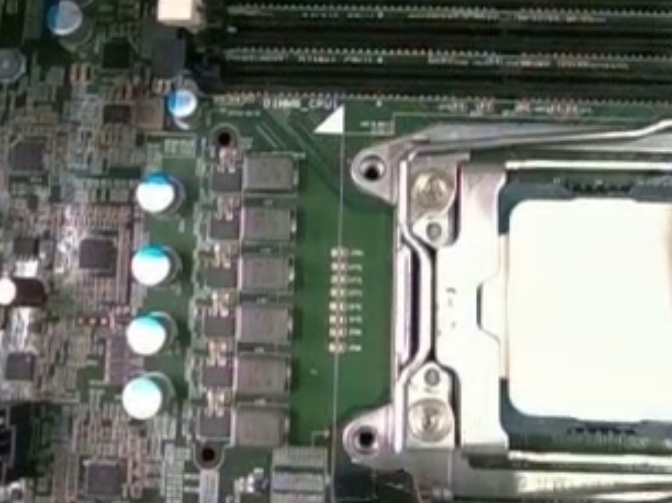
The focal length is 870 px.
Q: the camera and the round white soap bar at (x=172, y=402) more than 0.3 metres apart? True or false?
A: No round white soap bar in this image
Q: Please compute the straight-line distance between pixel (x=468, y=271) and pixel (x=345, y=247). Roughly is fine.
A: 0.03 metres
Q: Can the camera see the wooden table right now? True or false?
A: False
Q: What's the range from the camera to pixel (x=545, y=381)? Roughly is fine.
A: 0.17 metres
